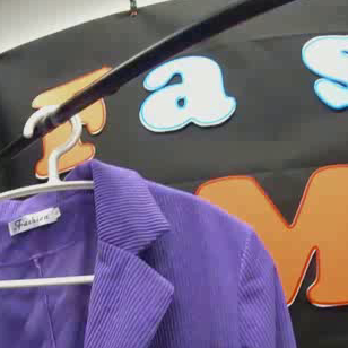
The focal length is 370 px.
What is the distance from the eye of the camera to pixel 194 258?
30.8cm

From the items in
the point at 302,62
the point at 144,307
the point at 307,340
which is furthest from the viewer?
the point at 302,62

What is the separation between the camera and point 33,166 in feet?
3.056

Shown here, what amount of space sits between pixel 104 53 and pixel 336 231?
2.616 feet

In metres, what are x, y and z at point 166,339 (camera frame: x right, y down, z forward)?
(-0.003, 0.161, 0.282)

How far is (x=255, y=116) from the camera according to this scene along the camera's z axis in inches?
32.33

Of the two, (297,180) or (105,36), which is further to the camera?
(105,36)

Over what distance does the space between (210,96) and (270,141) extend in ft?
0.640

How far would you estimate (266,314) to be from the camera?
295 mm

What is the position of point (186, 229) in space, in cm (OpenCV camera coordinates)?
(1.2, 5.6, 31.8)

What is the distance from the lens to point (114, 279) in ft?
0.919

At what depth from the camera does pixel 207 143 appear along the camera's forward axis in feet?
2.725

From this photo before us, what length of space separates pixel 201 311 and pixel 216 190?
1.671 feet

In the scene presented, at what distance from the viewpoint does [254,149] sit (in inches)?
31.32

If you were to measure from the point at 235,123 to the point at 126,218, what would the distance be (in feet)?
1.926

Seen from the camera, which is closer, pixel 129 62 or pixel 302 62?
pixel 129 62

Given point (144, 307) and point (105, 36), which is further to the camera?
point (105, 36)

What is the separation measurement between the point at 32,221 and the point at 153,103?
0.630m

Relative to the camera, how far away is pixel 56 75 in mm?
997

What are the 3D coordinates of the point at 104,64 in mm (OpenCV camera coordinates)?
(-184, -355, 970)

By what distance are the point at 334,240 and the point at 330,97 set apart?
1.212 feet

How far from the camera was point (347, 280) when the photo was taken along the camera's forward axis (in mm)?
653

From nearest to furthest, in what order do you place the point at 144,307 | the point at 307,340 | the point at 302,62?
1. the point at 144,307
2. the point at 307,340
3. the point at 302,62
